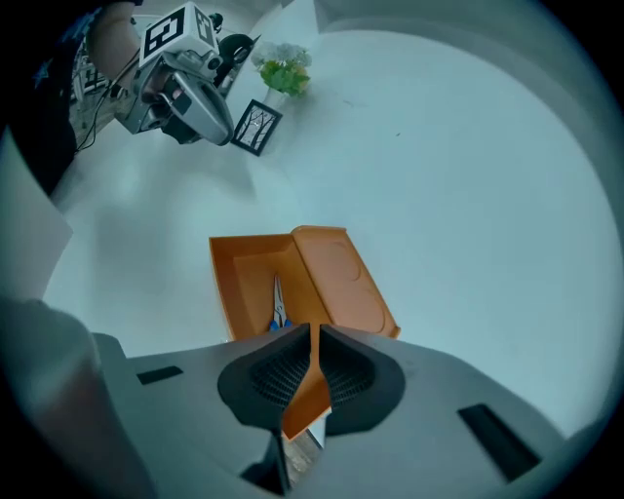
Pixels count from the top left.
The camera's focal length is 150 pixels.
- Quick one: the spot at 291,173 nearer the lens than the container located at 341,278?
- no
